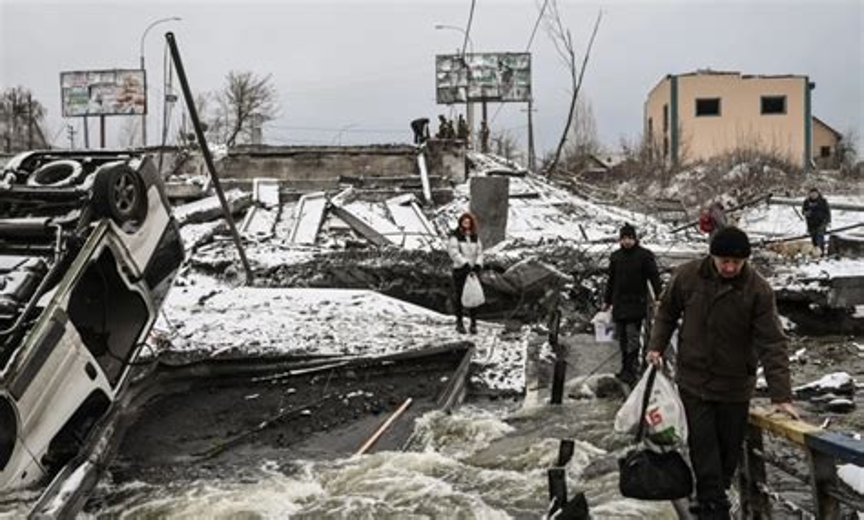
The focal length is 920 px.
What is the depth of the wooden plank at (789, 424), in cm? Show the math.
Edges: (750, 407), (815, 432)
True size ~ 32.7 cm
Apparent size = sqrt((815 - 750)**2 + (432 - 407)**2) = 70 px
Depth = focal length * true size / apparent size = 920 * 32.7 / 70 = 429.8 cm
